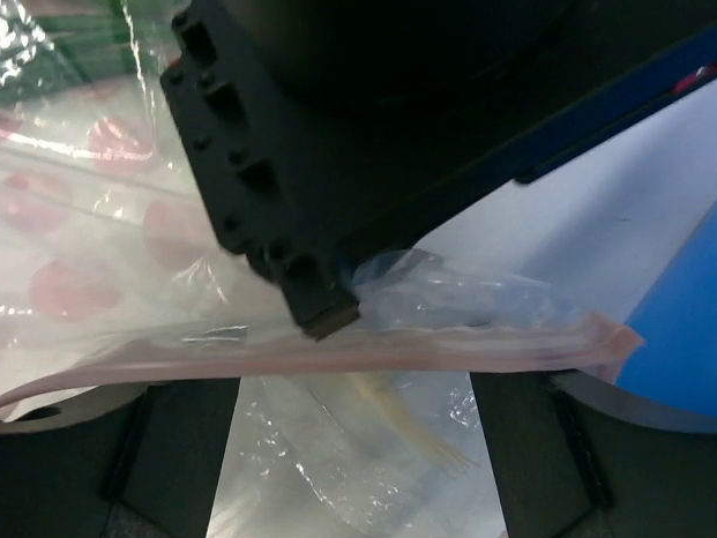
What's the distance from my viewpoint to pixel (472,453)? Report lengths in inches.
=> 6.6 in
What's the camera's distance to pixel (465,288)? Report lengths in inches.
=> 7.2 in
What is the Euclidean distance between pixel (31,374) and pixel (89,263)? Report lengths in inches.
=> 1.7 in
